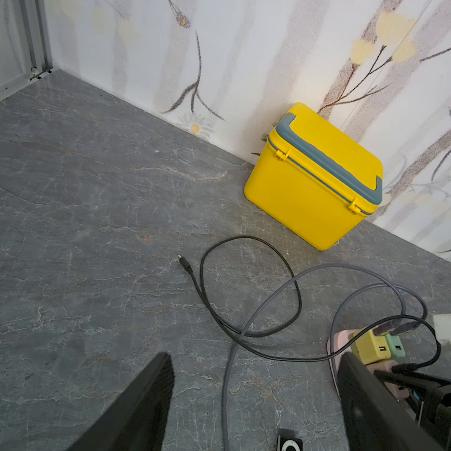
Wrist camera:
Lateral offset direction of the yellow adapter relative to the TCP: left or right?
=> right
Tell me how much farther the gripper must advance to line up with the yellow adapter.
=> about 17cm
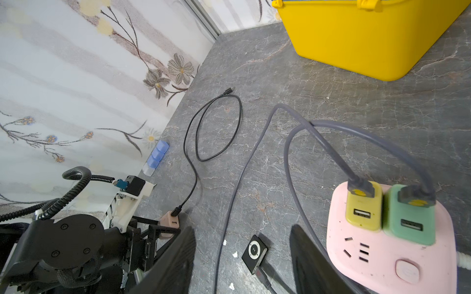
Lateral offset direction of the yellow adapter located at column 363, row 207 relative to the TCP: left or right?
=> right
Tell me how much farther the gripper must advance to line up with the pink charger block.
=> about 3cm
